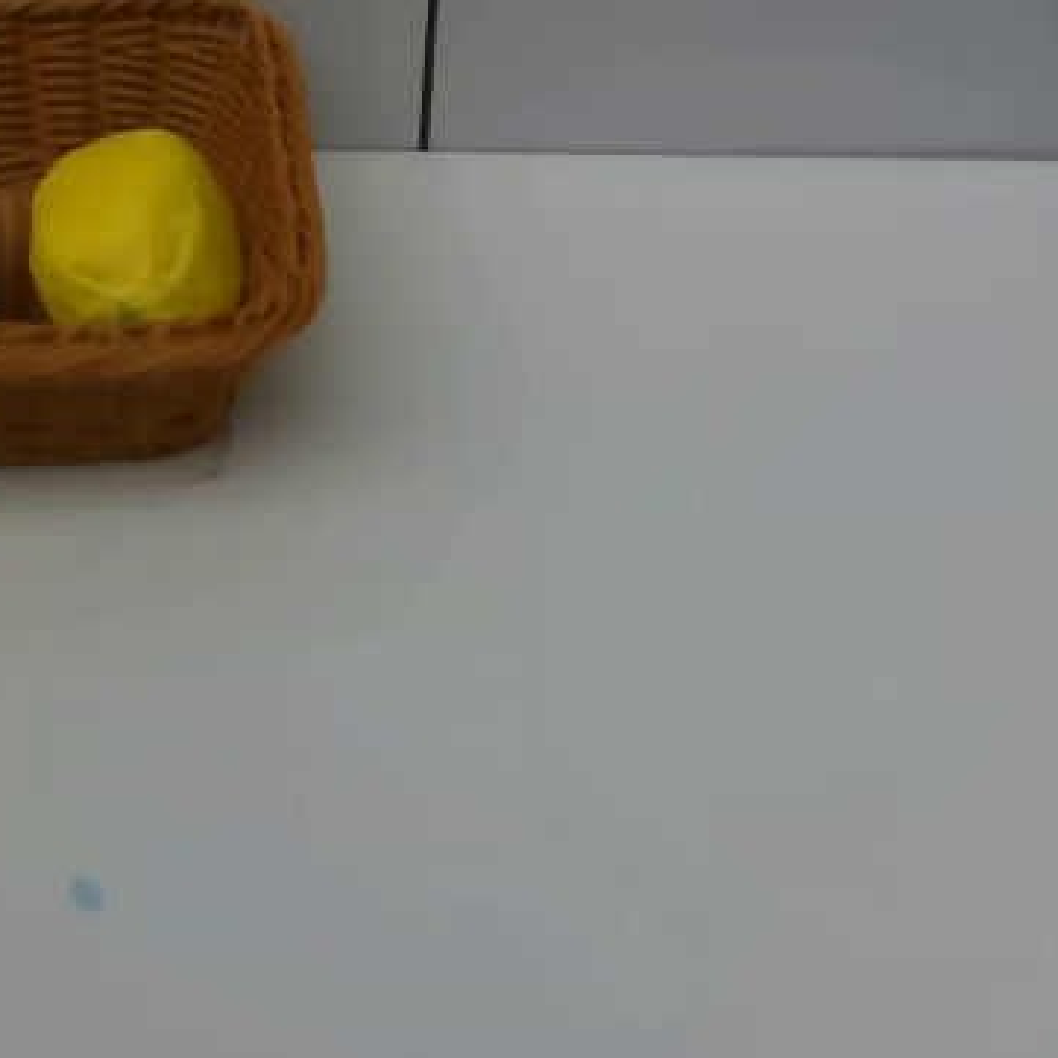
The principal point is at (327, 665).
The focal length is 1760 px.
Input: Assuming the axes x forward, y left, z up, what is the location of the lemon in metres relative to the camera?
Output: 0.464, 0.051, 0.116
